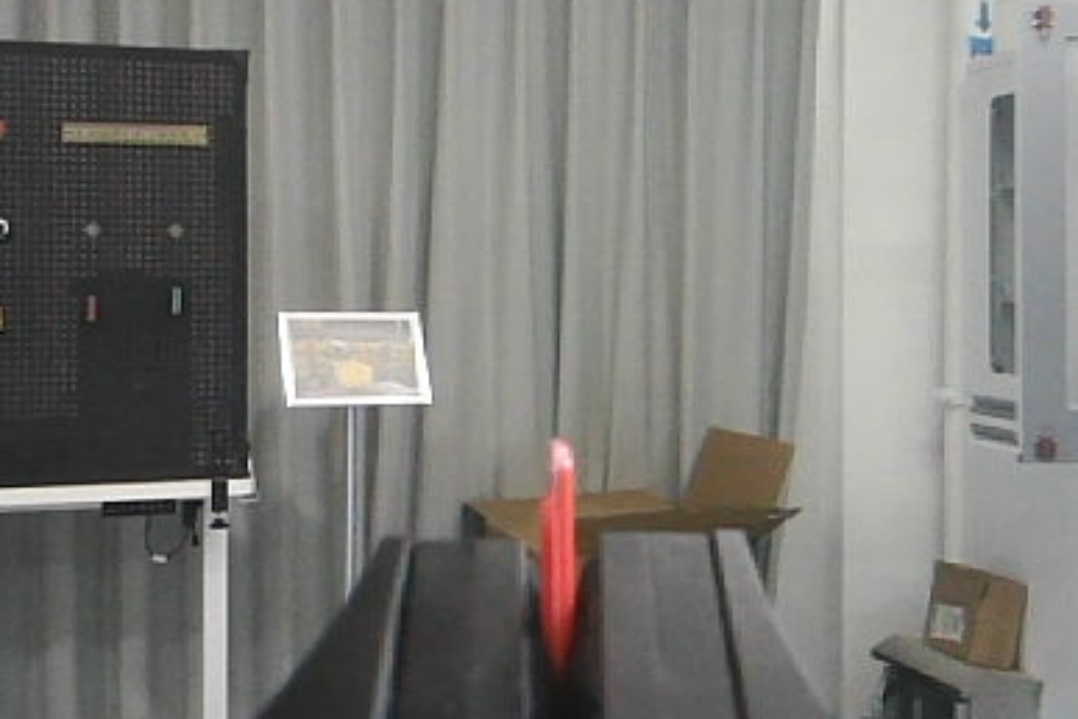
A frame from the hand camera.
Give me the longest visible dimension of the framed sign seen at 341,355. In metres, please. The object referred to as the framed sign seen at 341,355 is roughly 0.28 m long.
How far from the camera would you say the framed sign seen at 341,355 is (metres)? The estimated depth of the framed sign seen at 341,355 from the camera is 2.71 m.
